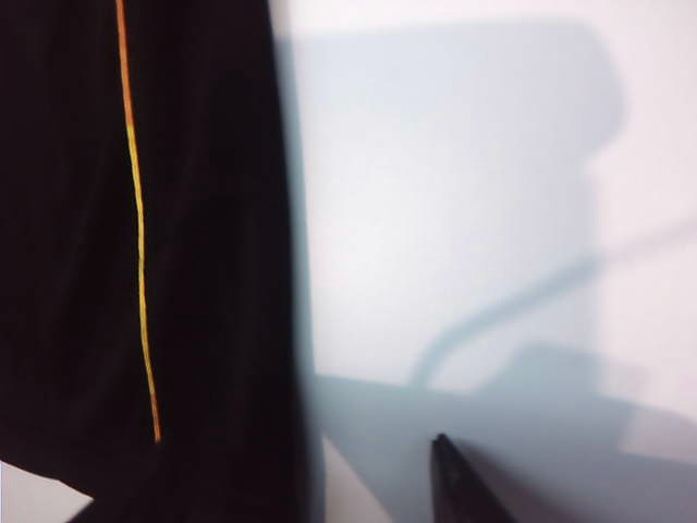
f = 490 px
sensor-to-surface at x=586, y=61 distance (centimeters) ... 9.1
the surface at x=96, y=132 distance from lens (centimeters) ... 14.9
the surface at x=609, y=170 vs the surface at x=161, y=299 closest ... surface at x=609, y=170
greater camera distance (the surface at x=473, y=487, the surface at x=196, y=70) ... surface at x=196, y=70
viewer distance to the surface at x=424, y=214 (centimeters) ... 10.9
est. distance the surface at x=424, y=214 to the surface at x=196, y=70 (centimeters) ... 7.0
